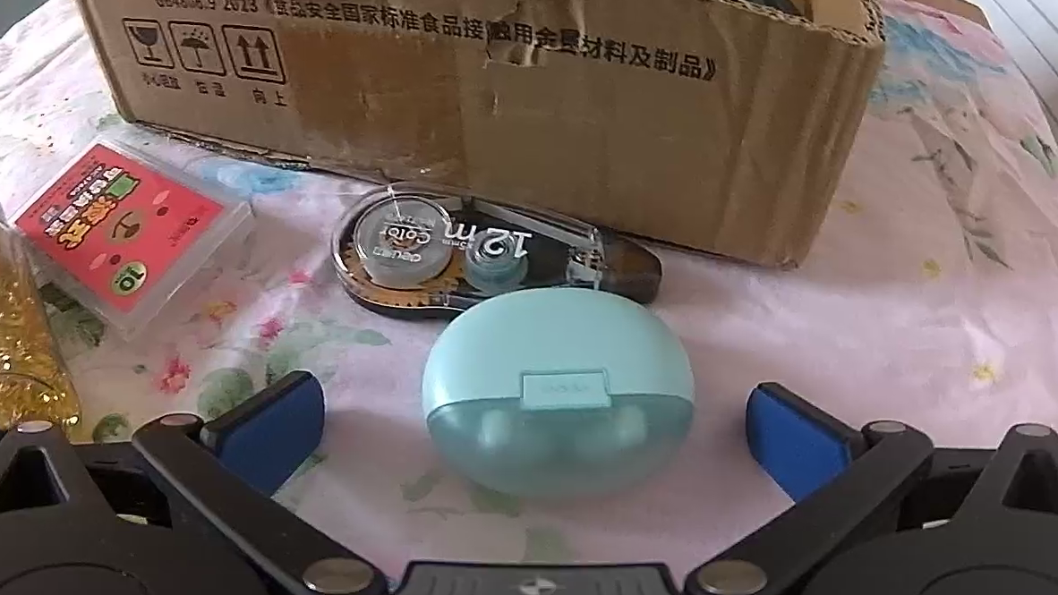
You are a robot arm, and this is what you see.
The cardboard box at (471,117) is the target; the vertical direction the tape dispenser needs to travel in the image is up.
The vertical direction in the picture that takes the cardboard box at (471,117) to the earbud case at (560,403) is down.
